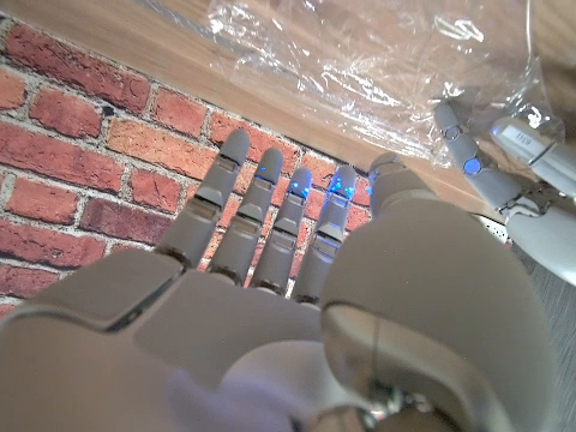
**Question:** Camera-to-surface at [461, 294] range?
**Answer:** 1.8 in

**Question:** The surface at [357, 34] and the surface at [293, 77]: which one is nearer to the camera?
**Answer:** The surface at [357, 34]

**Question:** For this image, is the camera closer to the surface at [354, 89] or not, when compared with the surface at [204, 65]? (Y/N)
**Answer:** Y

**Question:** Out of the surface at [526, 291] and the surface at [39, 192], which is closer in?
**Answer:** The surface at [526, 291]

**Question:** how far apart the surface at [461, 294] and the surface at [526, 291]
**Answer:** 0.6 in

